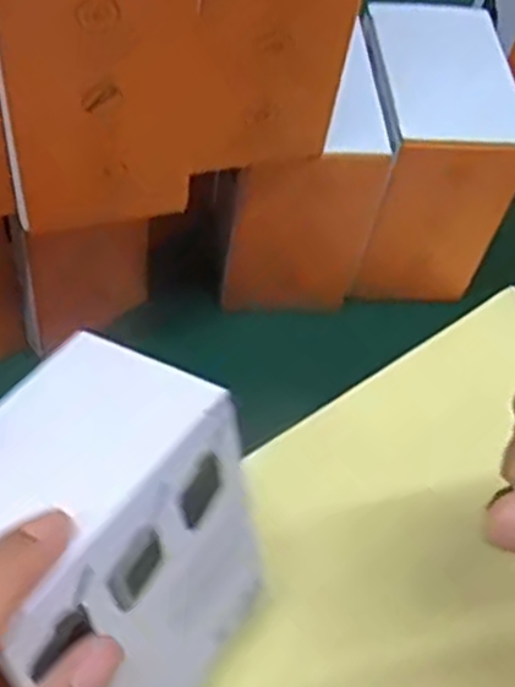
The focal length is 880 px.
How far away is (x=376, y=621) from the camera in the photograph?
1.228ft

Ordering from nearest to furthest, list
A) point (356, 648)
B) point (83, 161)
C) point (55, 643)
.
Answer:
point (55, 643)
point (83, 161)
point (356, 648)

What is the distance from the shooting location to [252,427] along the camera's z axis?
1.577ft

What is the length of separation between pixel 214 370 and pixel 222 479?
0.192 metres

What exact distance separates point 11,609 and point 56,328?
199 millimetres

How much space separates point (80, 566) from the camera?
23.4cm

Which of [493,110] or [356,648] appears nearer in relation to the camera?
[356,648]

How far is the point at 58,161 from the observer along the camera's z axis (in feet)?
0.987

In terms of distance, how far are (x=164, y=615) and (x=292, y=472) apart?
12.5cm

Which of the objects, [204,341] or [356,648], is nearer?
[356,648]

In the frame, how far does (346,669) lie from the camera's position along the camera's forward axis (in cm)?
36.5

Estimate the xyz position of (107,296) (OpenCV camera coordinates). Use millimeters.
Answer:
(-72, -22, 420)

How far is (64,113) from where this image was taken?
0.285m

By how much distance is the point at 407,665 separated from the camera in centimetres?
36.9

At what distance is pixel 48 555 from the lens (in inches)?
8.95

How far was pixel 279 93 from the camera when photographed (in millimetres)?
329

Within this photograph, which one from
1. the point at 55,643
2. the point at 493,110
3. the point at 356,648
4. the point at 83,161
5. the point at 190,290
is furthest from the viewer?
the point at 190,290

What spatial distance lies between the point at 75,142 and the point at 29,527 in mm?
134

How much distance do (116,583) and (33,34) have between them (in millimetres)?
162

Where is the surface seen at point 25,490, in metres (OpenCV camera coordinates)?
(-0.066, 0.042, 0.248)

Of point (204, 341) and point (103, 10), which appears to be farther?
point (204, 341)

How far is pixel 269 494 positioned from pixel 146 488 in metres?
0.143

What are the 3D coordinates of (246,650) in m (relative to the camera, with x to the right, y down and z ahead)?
(-0.005, 0.126, 0.364)
